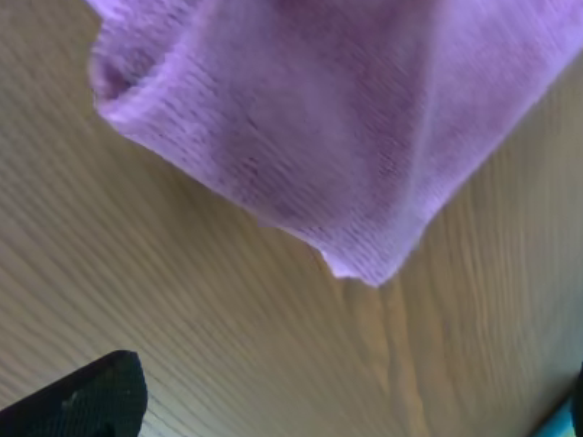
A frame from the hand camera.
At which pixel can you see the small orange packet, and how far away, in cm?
Not in frame.
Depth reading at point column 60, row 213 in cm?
15.4
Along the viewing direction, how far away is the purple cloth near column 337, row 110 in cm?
15.6
